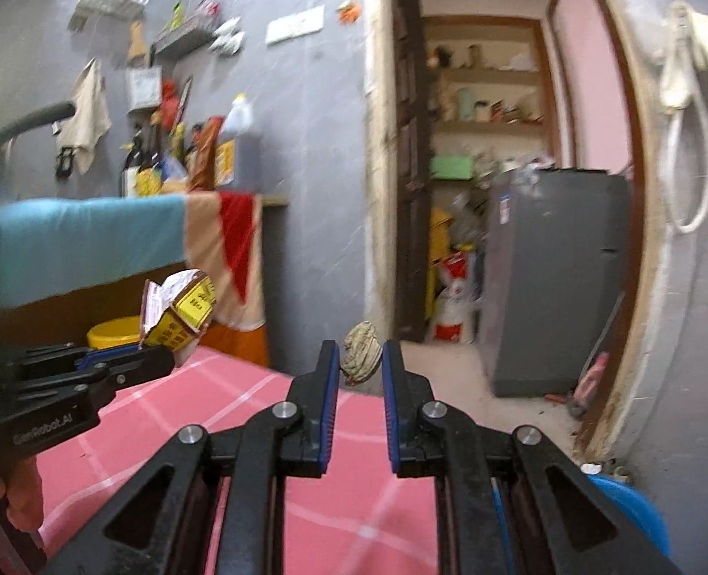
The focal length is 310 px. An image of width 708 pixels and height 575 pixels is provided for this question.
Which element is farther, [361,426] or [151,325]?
[361,426]

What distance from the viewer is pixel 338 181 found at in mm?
679

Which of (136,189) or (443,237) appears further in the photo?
(443,237)

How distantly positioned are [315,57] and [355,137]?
259 mm

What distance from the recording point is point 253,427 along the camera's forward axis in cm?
7.1

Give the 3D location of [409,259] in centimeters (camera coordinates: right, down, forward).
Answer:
(27.1, -13.7, 149.0)

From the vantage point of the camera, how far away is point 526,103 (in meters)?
1.475

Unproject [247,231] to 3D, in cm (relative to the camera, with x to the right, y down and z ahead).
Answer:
(-21.6, -11.2, 58.9)

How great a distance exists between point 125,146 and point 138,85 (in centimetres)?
20.1

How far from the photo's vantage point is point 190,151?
735 millimetres

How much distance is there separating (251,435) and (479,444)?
2.23 inches

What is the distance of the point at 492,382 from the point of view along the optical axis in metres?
1.046

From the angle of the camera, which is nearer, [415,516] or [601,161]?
[415,516]

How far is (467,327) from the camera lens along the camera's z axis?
60.68 inches

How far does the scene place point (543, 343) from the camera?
939 millimetres

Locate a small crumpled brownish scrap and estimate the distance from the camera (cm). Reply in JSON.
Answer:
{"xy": [362, 352], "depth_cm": 12.4}

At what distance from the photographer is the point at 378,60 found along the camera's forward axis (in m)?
0.581

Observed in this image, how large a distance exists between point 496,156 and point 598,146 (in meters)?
0.724
